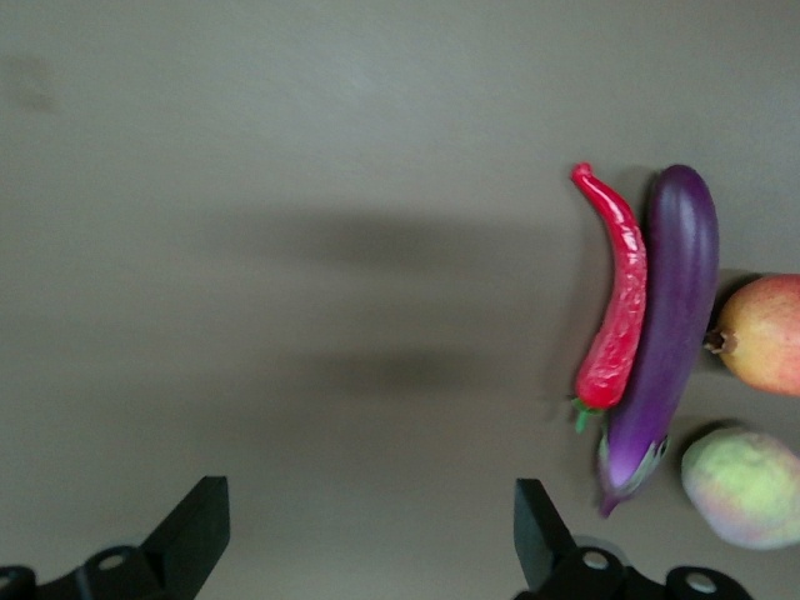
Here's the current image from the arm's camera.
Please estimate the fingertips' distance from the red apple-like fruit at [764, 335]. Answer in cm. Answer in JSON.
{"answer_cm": 26.2}
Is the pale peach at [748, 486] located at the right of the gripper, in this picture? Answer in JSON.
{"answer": true}
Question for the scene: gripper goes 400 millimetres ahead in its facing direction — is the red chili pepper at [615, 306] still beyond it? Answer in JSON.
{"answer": false}
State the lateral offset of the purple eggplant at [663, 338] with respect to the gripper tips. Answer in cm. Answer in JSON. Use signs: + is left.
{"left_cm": -17.2}
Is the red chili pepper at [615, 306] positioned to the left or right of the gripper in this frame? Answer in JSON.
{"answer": "right"}
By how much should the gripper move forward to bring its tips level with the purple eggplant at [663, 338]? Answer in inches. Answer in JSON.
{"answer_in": 5.5}
